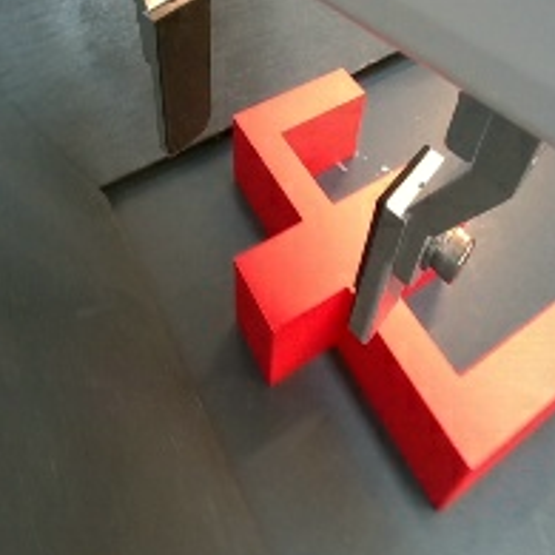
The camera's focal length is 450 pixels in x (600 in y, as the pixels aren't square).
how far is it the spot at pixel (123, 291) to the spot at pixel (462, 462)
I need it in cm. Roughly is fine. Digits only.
13
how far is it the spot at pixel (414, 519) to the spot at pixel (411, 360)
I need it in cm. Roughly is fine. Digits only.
4
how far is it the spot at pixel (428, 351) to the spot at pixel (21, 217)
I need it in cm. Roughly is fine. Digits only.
15
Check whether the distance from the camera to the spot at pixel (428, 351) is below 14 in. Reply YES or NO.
YES
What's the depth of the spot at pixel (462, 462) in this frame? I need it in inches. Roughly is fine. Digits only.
6
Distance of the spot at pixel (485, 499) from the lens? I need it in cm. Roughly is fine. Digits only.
17
